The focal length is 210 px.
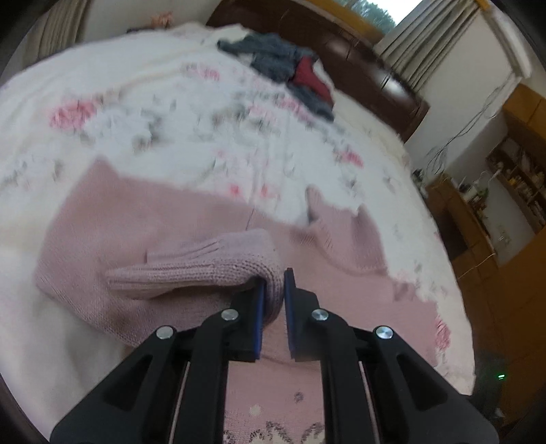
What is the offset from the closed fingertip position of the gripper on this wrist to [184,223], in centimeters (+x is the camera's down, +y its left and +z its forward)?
(-3.6, 9.5, 7.8)

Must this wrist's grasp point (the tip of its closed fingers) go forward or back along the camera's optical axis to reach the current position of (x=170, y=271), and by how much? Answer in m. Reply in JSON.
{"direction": "back", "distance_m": 0.022}

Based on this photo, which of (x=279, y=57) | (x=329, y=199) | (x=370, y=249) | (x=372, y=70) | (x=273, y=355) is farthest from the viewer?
(x=372, y=70)

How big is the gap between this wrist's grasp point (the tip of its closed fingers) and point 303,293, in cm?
4.1

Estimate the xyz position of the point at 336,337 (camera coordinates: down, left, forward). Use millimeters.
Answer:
(38, -21, 61)

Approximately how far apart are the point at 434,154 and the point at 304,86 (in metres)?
1.63

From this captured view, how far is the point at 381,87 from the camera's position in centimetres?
115.6

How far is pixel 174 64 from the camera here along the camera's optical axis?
41.0 centimetres

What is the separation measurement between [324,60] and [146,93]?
129.2 cm

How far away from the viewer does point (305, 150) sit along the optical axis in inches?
19.33

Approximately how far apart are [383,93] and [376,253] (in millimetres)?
1470

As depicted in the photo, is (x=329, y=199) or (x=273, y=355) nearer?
(x=273, y=355)

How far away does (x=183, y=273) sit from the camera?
0.11 meters

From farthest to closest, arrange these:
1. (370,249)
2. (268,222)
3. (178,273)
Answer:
(370,249) > (268,222) > (178,273)

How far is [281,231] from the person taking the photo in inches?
11.36

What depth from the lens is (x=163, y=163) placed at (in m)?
0.25

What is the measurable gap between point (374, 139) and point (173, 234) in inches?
45.21

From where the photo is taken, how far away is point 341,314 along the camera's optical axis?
0.26 meters

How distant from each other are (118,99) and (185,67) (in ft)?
0.92

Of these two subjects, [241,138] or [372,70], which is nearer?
[241,138]

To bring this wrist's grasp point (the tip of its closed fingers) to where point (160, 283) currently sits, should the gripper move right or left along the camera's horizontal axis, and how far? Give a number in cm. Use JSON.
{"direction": "left", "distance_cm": 6.5}

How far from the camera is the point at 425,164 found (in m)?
1.62

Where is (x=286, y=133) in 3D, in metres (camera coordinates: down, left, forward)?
(-0.226, -0.029, 0.485)

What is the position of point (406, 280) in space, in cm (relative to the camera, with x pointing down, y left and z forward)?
(12.2, -29.2, 38.6)

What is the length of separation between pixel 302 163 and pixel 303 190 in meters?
0.09

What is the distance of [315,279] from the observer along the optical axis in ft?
0.90
